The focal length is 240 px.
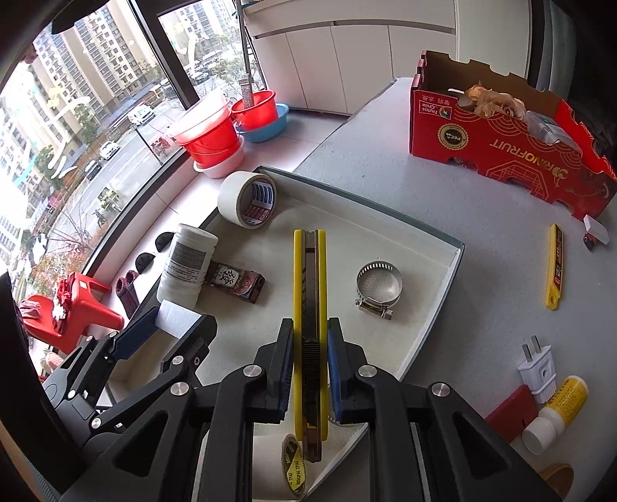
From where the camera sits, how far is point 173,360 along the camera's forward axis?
93 millimetres

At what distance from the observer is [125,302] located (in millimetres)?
854

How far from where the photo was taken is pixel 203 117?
2.881ft

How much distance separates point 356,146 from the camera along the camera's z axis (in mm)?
266

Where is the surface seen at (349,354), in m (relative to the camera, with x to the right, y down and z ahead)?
(0.015, 0.036, 0.090)

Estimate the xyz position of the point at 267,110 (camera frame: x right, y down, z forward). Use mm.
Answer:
(-251, -873, 1134)

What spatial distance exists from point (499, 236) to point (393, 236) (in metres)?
0.113

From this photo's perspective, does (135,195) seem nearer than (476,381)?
No

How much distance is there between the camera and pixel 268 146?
4.087 feet

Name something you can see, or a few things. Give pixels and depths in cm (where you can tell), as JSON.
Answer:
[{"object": "white cap", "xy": [540, 436]}, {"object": "blue-and-red core label", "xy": [246, 198]}, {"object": "grey table", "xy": [443, 192], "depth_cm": 20.8}, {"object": "dark metal blade channel", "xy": [308, 293], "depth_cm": 11.3}, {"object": "slim yellow cutter", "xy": [555, 267]}, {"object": "red cardboard fruit box", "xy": [501, 147]}]

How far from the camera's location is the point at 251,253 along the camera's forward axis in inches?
8.41

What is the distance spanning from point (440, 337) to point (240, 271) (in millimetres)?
168

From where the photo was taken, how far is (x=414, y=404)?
6.5cm

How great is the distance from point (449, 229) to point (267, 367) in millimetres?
190

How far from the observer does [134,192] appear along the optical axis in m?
1.083

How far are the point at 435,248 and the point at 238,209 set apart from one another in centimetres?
16.2

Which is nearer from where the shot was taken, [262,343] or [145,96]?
[262,343]

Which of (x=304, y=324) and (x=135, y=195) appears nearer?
(x=304, y=324)
